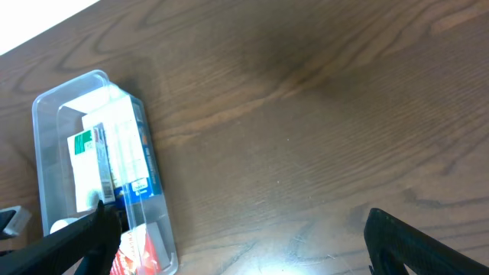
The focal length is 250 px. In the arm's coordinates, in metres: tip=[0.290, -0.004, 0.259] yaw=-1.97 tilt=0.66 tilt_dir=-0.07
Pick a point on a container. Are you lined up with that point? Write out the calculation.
Container: pixel (82, 95)
Spot straight below the gripper: (289, 196)
Gap right in the picture ≈ -0.310 m
Gap up in the picture ≈ 0.150 m
Picture right, in the arm's axes = (cos(yaw), sin(yaw)) = (cos(-1.97), sin(-1.97)) = (-0.389, -0.921)
Picture up, in the arm's axes = (-sin(yaw), cos(yaw)) = (0.921, -0.389)
Move = gap right × picture right + gap up × picture up = -0.310 × (-0.389, -0.921) + 0.150 × (0.921, -0.389) = (0.259, 0.227) m
Goal = tip + move = (0.290, -0.004) + (0.259, 0.227) = (0.549, 0.223) m
Distance to move = √(0.259² + 0.227²) = 0.344 m
Lined up (within 0.02 m)? 0.344 ≥ 0.02, so no
